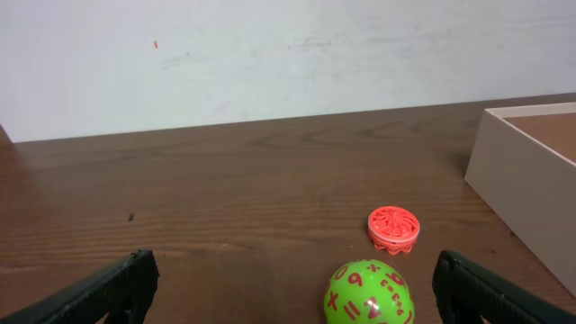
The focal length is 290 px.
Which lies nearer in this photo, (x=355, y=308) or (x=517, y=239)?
(x=355, y=308)

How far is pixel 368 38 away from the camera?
531 mm

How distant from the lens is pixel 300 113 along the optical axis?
1.980ft

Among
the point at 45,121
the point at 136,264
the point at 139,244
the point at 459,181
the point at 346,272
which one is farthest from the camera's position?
the point at 45,121

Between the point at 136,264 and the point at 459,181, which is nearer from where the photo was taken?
the point at 136,264

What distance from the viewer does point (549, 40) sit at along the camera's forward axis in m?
0.549

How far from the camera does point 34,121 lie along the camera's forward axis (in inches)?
22.93

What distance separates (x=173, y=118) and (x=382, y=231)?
18.66 inches

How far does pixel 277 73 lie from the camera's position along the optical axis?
1.826 feet

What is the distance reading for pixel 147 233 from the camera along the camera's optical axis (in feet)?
1.159

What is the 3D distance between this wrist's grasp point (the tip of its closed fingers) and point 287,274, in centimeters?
20.9

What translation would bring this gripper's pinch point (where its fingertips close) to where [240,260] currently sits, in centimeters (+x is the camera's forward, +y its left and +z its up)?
(21.4, 5.2, -7.0)

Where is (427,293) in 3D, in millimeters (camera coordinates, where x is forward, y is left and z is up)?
(261, -123, -118)

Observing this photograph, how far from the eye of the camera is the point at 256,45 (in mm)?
528

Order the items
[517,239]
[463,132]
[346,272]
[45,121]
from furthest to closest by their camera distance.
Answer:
[45,121]
[463,132]
[517,239]
[346,272]

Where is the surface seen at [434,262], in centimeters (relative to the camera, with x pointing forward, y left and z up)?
(28.8, -14.2, -9.9)

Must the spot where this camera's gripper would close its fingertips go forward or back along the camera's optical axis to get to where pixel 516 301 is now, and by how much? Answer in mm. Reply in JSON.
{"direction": "back", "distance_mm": 31}

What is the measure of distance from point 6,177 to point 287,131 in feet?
1.611

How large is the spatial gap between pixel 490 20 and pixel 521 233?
1.374 feet

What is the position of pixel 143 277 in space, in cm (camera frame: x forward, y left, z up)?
(8.9, 4.5, -3.5)

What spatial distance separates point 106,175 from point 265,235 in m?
0.315

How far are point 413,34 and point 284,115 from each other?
28.3 cm

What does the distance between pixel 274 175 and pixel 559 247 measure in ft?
1.063

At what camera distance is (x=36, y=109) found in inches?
22.45

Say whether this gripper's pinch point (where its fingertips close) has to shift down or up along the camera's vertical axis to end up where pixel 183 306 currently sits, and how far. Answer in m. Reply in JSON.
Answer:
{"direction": "down", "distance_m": 0.099}

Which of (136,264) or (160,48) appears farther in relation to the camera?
(160,48)

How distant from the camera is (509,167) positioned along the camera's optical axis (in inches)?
12.06
